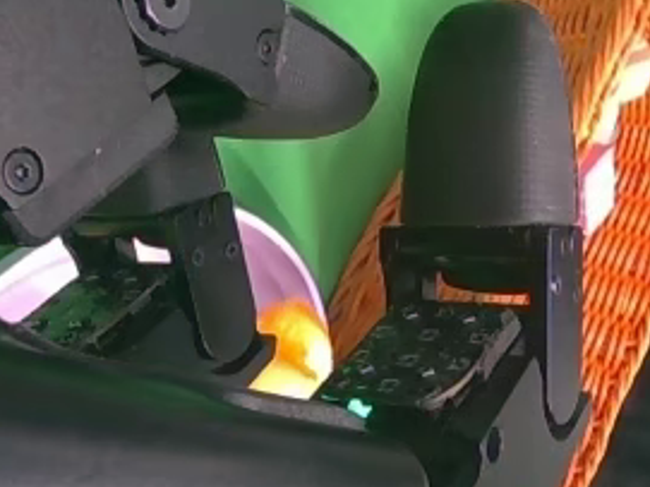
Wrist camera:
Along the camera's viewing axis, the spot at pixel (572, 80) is 0.355 m out.
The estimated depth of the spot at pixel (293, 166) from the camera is 0.340 m.
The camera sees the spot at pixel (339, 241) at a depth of 0.374 m.
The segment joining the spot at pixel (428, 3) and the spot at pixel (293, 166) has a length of 0.099 m.
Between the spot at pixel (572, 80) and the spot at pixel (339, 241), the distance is 0.111 m.
